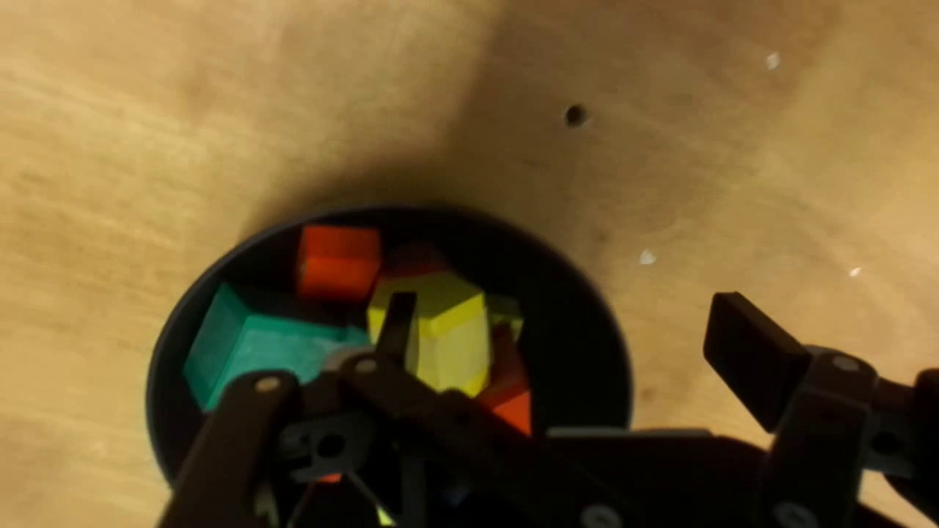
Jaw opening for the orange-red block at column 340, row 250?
Roughly 3.0cm.
